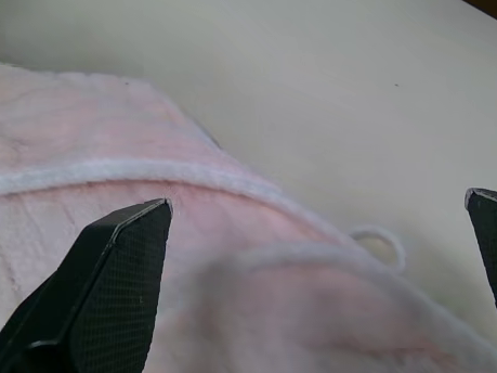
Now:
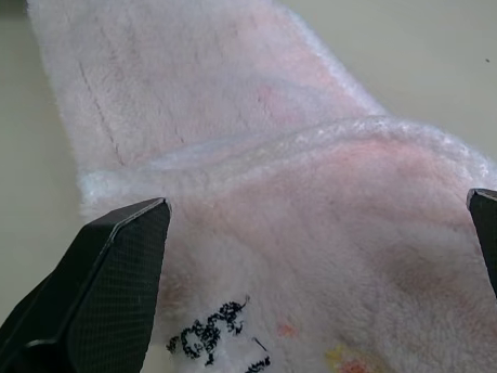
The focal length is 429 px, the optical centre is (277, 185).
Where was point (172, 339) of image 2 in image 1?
hidden
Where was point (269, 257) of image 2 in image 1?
hidden
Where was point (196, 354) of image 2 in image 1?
out of view
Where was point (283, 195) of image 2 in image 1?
hidden
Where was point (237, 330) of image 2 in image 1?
hidden
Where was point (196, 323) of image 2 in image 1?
hidden
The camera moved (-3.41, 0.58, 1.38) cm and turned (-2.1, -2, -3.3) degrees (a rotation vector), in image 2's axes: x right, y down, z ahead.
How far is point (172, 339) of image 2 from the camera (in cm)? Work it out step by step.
Match in image 1: hidden, so can't triangulate
Depth by eye ≈ 10.2 cm
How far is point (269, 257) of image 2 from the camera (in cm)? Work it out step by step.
Match in image 1: hidden, so can't triangulate
Depth by eye ≈ 11.5 cm
